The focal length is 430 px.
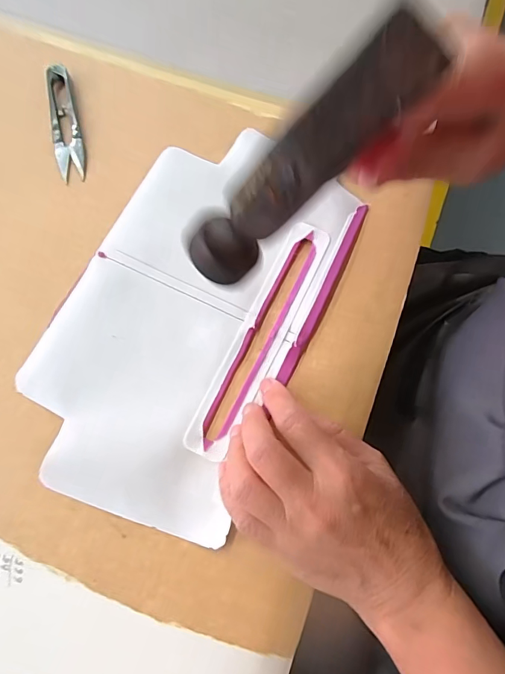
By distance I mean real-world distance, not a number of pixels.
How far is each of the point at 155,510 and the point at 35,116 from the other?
315mm

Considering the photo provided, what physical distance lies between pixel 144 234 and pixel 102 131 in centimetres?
10.2

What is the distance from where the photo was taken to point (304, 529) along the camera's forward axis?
0.227 metres

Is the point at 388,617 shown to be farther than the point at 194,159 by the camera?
No

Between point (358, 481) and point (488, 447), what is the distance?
0.083 metres

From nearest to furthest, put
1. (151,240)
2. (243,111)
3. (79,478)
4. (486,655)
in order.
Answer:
(486,655) → (79,478) → (151,240) → (243,111)

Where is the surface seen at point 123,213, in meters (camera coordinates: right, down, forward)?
(-0.097, -0.093, 0.320)

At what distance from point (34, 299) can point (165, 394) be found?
12.0cm

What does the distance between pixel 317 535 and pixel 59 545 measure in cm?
15.8

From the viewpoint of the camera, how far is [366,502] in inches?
8.98

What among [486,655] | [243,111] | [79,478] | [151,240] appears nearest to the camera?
[486,655]

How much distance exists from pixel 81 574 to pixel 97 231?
23.0 centimetres

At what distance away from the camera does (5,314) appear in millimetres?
305

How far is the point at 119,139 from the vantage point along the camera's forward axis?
13.50 inches

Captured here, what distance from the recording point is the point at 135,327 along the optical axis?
297mm

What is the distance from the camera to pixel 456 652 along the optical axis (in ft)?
0.708

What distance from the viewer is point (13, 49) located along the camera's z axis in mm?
364

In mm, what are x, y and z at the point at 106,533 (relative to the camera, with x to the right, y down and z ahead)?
(-89, 121, 262)

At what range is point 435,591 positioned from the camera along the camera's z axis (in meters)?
0.228

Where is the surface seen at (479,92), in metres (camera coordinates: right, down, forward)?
(0.092, -0.099, 0.173)

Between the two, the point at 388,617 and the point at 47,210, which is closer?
the point at 388,617

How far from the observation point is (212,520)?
26.0 cm

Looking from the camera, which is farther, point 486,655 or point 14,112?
point 14,112
